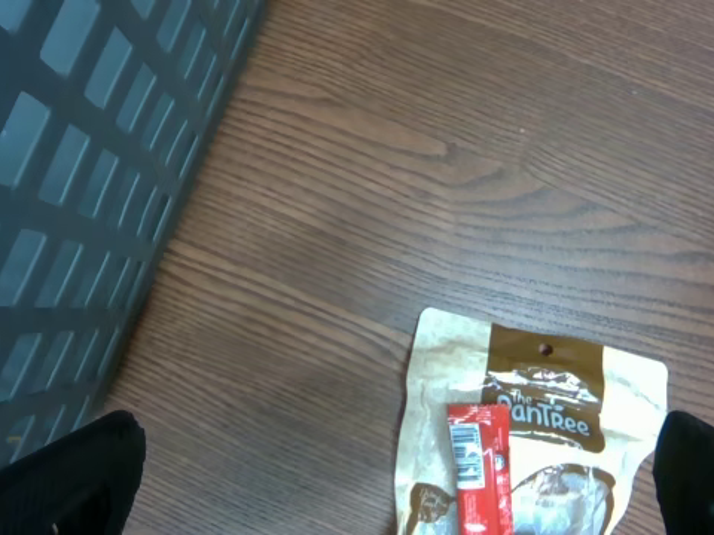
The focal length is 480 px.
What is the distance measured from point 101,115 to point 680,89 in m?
0.34

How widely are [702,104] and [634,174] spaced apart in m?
0.07

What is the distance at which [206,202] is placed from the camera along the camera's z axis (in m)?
0.31

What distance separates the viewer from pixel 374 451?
286 mm

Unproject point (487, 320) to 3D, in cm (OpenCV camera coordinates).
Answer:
(8.0, 3.2, 29.2)

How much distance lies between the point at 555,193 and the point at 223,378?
0.23 m

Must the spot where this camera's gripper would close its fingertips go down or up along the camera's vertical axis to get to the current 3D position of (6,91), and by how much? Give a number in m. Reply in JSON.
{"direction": "up", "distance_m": 0.082}

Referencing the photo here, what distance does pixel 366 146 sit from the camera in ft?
1.01

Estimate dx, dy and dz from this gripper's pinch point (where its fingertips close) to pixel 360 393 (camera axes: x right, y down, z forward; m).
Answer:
(-0.003, 0.041, 0.195)

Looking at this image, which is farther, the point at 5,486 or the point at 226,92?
the point at 226,92

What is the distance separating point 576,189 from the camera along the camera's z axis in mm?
300

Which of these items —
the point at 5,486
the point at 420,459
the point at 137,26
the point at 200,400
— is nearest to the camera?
the point at 5,486

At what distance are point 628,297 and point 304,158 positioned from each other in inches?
8.76

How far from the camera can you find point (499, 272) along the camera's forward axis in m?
0.29

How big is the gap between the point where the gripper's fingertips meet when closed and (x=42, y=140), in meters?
0.14

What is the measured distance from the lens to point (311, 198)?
306 mm

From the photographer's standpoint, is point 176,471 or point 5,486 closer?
point 5,486

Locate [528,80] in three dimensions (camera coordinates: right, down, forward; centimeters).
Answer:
(11.4, -12.3, 31.0)

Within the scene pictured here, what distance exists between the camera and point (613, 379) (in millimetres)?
273

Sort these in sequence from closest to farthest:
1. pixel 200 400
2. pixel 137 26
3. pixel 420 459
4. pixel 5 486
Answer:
pixel 5 486, pixel 137 26, pixel 420 459, pixel 200 400

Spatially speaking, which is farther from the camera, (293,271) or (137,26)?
(293,271)

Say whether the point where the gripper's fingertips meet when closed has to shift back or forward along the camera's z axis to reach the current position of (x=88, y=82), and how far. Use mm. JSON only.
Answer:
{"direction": "forward", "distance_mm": 75}

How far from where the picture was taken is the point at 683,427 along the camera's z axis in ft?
0.26

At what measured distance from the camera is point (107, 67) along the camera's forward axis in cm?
17.8

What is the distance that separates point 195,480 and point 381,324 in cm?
14.2

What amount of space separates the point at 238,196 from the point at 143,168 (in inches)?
3.18

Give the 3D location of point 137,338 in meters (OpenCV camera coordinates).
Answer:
(-0.131, 0.043, 0.300)
